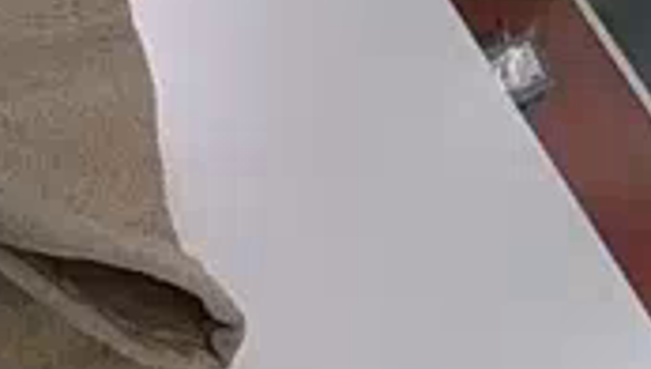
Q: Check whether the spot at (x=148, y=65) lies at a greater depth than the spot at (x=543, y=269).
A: No
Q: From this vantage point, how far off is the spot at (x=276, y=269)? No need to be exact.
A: Seen from the camera, the spot at (x=276, y=269) lies at a depth of 40 cm.
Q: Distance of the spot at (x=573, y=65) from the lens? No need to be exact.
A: The range from the camera to the spot at (x=573, y=65) is 302 cm.
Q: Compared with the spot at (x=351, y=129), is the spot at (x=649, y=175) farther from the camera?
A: Yes
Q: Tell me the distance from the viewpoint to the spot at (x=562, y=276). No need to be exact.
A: In camera coordinates, the spot at (x=562, y=276) has a depth of 54 cm.
